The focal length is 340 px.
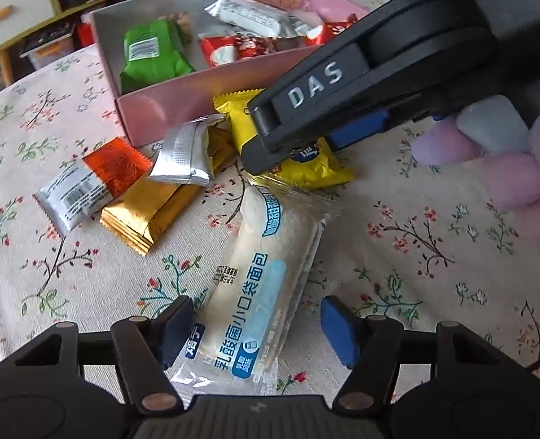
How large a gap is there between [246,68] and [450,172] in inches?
6.48

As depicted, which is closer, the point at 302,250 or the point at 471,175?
the point at 302,250

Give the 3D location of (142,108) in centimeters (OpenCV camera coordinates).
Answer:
(-8.0, -7.0, 19.2)

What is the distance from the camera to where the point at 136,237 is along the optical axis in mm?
176

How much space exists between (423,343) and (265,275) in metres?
0.075

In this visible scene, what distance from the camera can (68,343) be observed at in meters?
0.074

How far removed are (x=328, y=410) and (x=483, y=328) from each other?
153mm

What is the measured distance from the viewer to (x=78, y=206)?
0.177 m

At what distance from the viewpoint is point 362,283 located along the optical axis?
0.170 meters

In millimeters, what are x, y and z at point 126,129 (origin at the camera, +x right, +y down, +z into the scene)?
(-93, -59, 199)

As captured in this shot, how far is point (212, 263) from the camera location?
173mm

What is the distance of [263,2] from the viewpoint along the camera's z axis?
0.314 metres

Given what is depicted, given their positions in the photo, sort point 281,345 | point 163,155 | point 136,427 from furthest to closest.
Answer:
point 163,155, point 281,345, point 136,427

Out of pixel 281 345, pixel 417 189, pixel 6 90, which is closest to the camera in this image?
pixel 281 345

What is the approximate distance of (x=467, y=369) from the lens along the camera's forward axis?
0.212ft

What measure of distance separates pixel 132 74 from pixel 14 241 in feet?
0.458

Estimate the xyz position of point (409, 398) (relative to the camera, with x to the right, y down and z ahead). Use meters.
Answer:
(0.029, 0.036, 0.057)

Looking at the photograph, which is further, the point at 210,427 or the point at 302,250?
the point at 302,250

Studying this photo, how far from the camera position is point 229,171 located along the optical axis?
207 millimetres

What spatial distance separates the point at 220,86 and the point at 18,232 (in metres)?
0.169

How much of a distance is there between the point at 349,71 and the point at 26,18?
3.366 ft

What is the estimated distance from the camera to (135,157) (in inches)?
8.03

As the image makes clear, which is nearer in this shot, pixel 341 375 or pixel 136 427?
pixel 136 427
